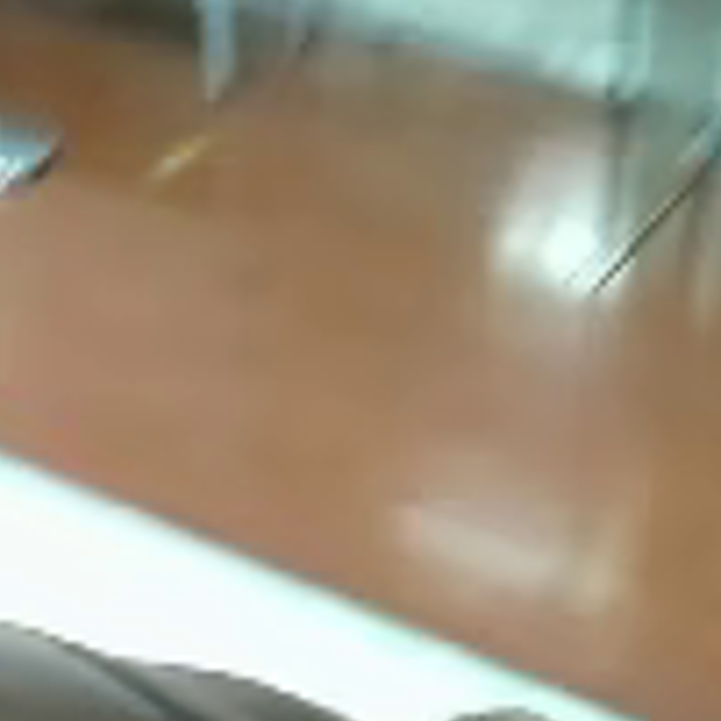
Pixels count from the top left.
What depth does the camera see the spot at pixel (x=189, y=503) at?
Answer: 1170 mm
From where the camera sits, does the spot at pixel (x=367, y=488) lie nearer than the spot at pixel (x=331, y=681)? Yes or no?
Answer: no
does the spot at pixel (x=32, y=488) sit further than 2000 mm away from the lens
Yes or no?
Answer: no
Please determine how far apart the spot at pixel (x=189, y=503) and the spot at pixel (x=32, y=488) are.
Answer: 116 mm
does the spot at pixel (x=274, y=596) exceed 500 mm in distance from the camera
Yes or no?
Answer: yes
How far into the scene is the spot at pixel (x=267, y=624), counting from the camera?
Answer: 1007 mm
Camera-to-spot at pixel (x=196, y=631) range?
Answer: 1000 mm
